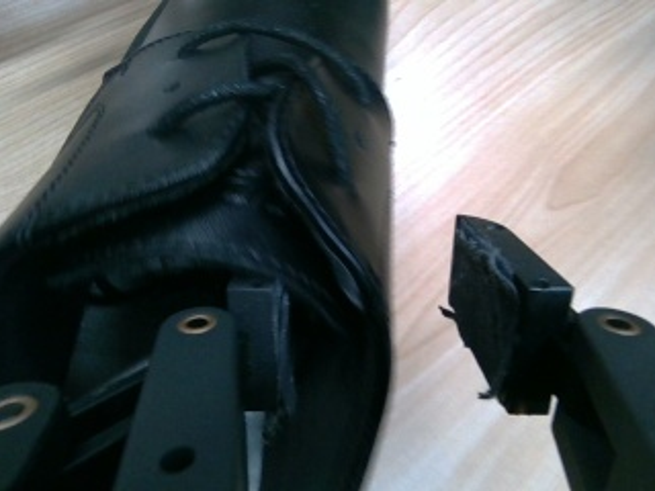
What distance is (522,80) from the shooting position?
231 mm

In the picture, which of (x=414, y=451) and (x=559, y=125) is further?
(x=559, y=125)

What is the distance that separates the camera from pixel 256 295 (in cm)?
7.2

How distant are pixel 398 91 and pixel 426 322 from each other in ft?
0.36

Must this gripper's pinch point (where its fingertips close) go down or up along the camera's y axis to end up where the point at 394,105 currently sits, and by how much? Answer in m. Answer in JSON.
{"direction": "up", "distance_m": 0.068}

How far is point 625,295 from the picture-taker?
20.9 centimetres

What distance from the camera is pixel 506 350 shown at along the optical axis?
7.8cm

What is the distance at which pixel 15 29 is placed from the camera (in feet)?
0.58

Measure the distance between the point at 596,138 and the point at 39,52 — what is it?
264 mm

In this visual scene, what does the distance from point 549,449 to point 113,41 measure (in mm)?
247

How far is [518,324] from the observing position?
75 millimetres

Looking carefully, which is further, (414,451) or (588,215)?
(588,215)

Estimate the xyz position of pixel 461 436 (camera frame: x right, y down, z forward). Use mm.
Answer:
(53, 75, 173)

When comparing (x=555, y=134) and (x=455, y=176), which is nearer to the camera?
(x=455, y=176)

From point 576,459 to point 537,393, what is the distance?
0.040ft

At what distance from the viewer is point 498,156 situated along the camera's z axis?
0.21m

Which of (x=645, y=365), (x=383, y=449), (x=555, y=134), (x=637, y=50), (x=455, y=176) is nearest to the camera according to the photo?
(x=645, y=365)

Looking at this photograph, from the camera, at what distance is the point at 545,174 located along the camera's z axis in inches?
8.56

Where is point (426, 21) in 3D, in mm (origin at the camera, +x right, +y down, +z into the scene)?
(51, -115, 227)

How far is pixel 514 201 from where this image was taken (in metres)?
0.21

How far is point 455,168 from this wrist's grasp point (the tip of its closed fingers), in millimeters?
113

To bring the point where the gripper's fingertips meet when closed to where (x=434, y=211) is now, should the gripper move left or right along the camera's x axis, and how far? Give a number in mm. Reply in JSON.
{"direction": "right", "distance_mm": 36}

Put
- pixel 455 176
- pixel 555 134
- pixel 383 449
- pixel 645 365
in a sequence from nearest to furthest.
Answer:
pixel 645 365 → pixel 383 449 → pixel 455 176 → pixel 555 134

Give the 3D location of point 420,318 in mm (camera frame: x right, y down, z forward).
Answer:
(38, 30, 183)

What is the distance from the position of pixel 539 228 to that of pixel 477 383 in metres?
0.08

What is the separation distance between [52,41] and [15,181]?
0.06m

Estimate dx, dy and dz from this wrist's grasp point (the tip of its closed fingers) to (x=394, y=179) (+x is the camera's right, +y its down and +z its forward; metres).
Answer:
(0.018, -0.032, 0.086)
